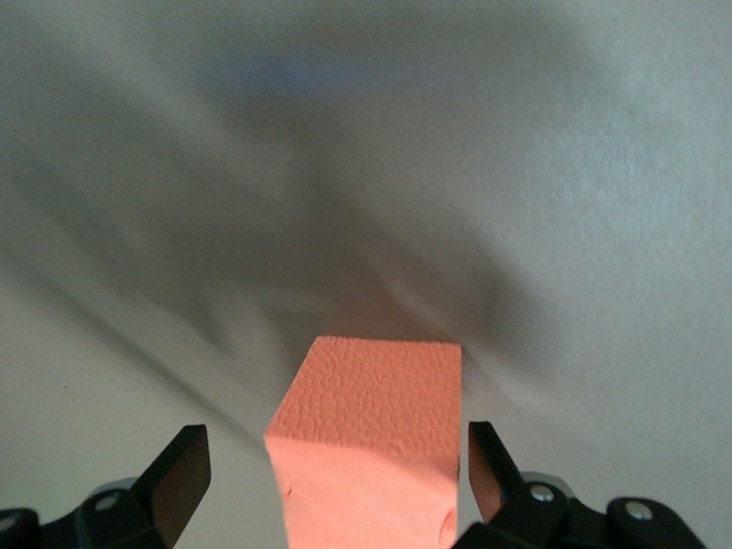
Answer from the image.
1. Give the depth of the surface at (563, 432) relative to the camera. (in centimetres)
17.9 cm.
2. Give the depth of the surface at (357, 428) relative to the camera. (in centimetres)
13.7 cm.
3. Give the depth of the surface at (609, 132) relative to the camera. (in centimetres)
13.5 cm.
